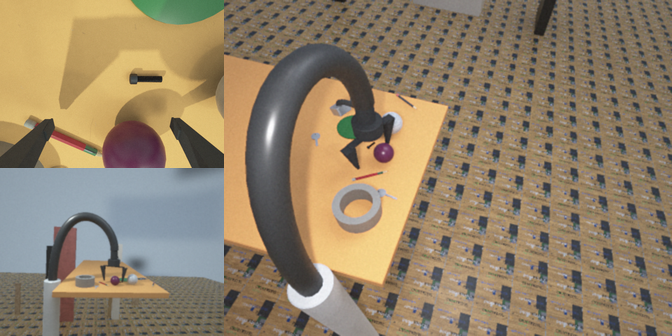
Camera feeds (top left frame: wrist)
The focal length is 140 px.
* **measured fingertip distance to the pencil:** 6 centimetres
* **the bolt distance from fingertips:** 5 centimetres
